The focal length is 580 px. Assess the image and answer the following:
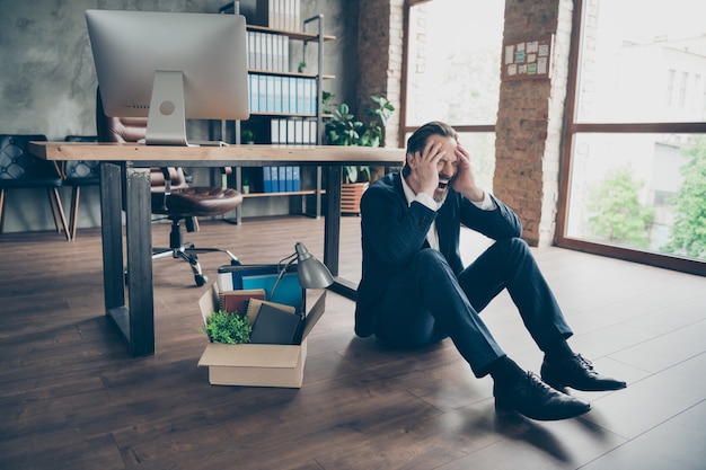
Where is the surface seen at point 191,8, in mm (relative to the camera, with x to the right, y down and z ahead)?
(-1416, -1983, 5039)

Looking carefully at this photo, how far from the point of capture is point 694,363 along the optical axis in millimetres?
2131

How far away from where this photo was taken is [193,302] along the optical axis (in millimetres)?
2760

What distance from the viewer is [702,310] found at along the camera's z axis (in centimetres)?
282

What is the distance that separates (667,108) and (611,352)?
233 centimetres

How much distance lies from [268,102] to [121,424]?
3.99 metres

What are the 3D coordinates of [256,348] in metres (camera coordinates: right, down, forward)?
(-0.31, 0.36, 1.83)

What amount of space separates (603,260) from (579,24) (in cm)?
171

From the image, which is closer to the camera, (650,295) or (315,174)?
(650,295)

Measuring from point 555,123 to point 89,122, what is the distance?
146 inches

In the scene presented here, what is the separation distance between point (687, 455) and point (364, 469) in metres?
0.84

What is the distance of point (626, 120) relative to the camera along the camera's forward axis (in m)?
4.05

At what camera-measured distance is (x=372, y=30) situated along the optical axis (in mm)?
6008

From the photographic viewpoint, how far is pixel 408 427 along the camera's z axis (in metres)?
1.60

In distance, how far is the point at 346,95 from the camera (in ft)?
20.4

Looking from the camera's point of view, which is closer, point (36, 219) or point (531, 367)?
point (531, 367)

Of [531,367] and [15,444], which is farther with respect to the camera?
[531,367]

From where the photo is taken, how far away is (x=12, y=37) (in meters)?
4.34

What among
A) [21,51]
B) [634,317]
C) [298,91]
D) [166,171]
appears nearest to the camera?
[634,317]

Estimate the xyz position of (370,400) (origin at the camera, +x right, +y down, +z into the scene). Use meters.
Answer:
(0.05, 0.51, 1.76)

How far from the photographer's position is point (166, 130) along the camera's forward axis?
2.03 meters

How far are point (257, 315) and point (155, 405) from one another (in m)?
0.42

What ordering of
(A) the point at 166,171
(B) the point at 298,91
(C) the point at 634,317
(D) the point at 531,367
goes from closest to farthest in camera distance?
(D) the point at 531,367
(C) the point at 634,317
(A) the point at 166,171
(B) the point at 298,91
